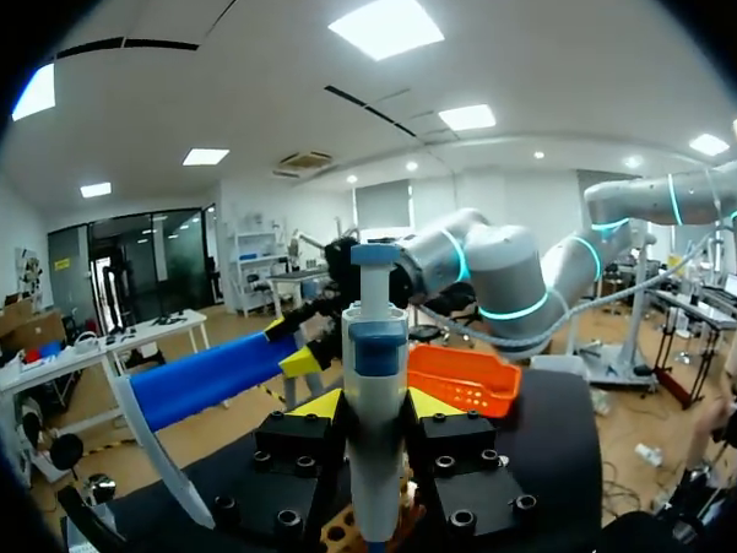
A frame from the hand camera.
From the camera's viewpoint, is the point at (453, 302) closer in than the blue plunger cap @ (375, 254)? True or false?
False.
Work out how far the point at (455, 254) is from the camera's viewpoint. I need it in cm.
34.7 cm.
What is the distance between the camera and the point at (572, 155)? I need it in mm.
2898 mm.
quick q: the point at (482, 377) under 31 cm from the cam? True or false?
False.
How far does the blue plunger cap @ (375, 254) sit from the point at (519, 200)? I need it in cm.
539.7 cm.
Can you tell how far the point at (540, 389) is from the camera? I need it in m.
0.518 m.
